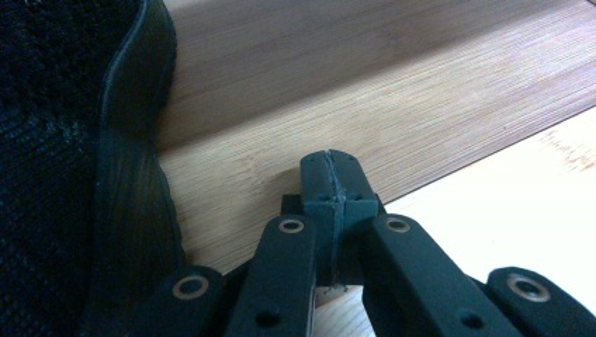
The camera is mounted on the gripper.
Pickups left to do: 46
Can you tell if the surface at (321, 215) is closer to the camera than the surface at (426, 16)?
=> yep
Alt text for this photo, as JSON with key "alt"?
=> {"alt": "A robot gripper over a wood-grain surface, beside some mesh fabric"}
Find the distance between the point at (394, 106) and the camera. Report lengths in mm.
=> The point at (394, 106) has a depth from the camera of 134 mm.
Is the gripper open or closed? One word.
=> Closed
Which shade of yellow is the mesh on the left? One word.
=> Black
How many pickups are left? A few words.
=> 46 pickups left
Taking the surface at (350, 264) as the reference, how far behind it is the surface at (532, 139) in depth? Report lengths in mm.
=> Taking the surface at (350, 264) as the reference, the surface at (532, 139) is farther away by 42 mm.
